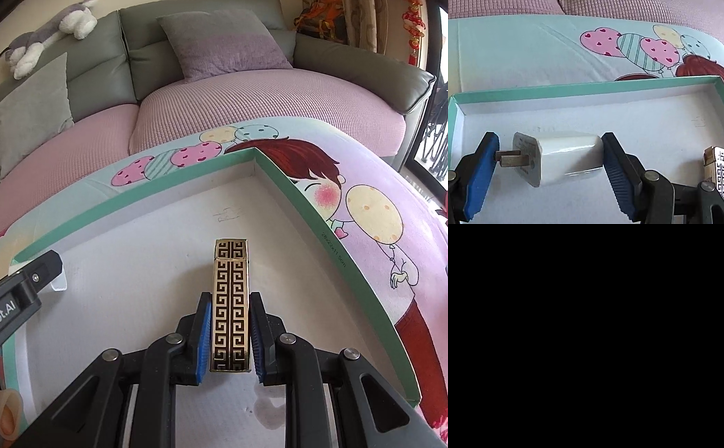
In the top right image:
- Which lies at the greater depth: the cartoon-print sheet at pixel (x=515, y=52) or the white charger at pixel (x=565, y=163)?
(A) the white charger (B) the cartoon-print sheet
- (B)
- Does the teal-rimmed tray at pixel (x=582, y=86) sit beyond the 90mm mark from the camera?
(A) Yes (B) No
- (A)
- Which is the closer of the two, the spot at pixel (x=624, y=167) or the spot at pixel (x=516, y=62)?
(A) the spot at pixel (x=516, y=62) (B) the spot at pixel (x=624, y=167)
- (B)
